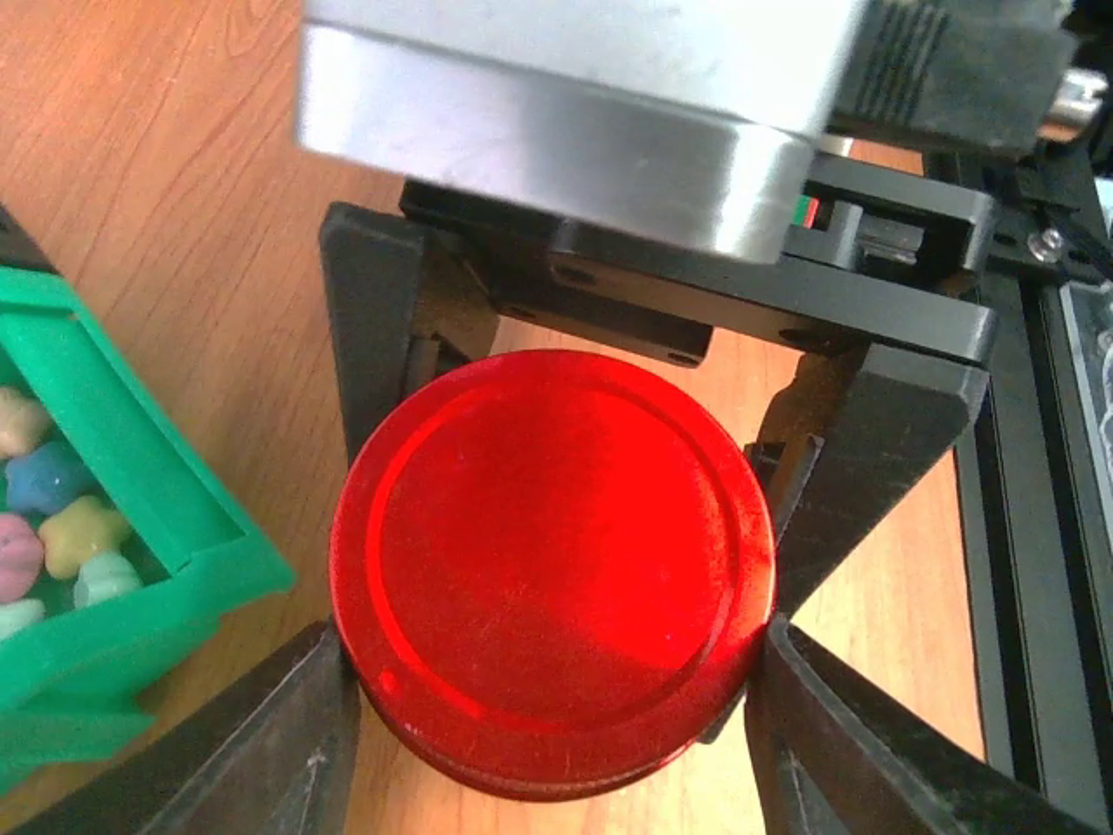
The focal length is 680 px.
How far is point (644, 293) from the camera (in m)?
0.114
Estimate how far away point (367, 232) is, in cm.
10.8
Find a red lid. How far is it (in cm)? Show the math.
Location: (553, 540)
Edges: (466, 368), (643, 774)
Size in the image = √((643 - 466)² + (774 - 368)²) = 443 px
Real size ≈ 5.8 cm
Distance from the camera = focal length × real size / size in the image = 680 × 5.8 / 443 = 8.9 cm
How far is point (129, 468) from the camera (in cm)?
16.2
